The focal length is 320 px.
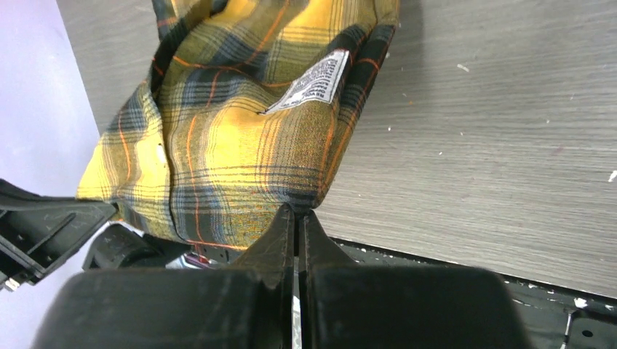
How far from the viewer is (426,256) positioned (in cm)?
31.0

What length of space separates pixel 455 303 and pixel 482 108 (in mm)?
251

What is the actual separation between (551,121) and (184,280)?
0.269m

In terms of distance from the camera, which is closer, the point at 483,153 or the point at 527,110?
the point at 527,110

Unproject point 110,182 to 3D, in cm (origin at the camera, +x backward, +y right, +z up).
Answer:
(-27.1, -16.9, -0.3)

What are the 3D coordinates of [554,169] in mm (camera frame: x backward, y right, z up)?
(-228, 184, 6)

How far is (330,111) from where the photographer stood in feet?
0.464

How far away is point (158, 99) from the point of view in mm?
225

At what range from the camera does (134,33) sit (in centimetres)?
45.2

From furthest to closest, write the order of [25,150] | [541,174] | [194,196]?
[25,150], [541,174], [194,196]

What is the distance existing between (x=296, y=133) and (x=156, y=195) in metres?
0.130

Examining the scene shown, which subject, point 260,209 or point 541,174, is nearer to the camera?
point 260,209

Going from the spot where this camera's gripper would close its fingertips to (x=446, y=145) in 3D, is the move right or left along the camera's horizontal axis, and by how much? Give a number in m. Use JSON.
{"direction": "right", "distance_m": 0.123}

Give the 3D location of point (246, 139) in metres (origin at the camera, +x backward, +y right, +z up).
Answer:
(-0.156, -0.029, 0.019)

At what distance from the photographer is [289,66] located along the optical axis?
8.18 inches

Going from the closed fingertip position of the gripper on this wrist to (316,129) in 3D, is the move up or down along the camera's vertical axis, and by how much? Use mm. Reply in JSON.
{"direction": "up", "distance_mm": 39}

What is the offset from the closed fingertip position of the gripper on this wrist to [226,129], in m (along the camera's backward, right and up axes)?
(-0.019, -0.039, 0.044)

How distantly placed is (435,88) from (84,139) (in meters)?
0.709

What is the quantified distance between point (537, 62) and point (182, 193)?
253mm

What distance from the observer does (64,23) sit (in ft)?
1.822

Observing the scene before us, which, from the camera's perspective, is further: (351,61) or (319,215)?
(319,215)

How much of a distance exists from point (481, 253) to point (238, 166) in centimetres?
23.7

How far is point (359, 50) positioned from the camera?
0.175m

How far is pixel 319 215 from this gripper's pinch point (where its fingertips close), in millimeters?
223

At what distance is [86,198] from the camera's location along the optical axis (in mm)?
291

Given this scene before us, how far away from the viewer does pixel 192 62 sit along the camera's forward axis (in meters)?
0.228

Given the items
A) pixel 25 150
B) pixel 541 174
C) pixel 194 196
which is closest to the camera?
pixel 194 196
